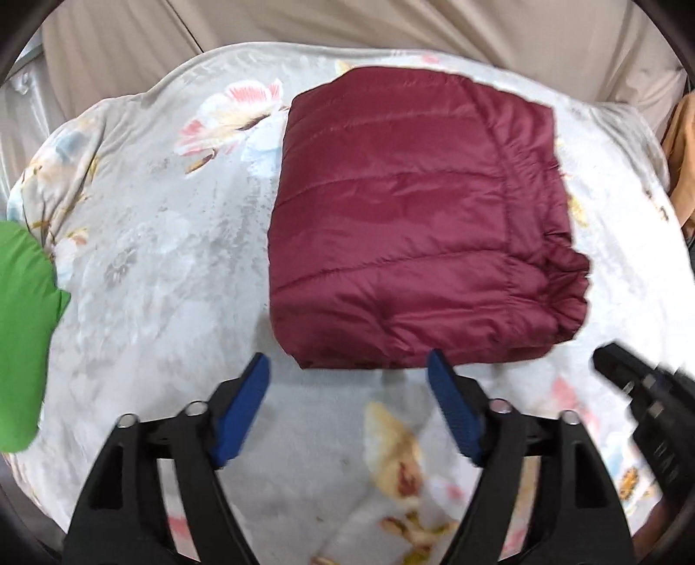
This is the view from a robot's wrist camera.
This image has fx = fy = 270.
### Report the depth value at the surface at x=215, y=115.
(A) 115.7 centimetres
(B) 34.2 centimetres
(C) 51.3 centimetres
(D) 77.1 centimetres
B

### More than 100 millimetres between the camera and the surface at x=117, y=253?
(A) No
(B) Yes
B

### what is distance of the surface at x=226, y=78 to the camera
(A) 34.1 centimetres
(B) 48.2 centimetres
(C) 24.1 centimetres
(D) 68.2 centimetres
A

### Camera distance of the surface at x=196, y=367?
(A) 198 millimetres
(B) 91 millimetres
A

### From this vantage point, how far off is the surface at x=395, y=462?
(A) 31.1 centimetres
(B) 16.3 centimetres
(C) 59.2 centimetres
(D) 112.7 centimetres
B

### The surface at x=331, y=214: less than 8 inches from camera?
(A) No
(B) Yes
B

